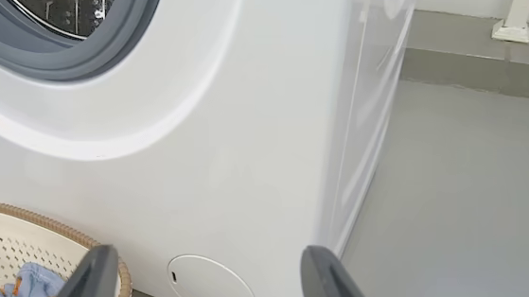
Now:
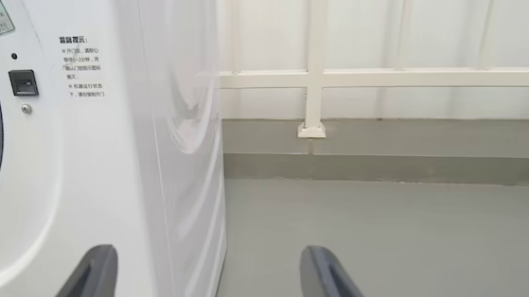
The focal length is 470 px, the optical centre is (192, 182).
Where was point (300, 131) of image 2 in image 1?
[496, 31]
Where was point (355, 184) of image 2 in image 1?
out of view
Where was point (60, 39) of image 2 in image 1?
out of view
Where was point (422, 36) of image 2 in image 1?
out of view
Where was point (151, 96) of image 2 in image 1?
out of view
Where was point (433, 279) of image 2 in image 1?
out of view
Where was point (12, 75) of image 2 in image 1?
out of view
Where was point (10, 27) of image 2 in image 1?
out of view
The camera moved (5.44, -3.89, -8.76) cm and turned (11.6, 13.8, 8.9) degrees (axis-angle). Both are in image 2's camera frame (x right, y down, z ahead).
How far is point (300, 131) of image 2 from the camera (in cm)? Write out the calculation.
Match in image 1: (496, 31)
Lens distortion: too large to triangulate
Depth by eye ≈ 122.0 cm
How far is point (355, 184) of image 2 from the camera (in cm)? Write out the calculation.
Match in image 1: out of view, so can't triangulate
Depth by eye ≈ 112.8 cm
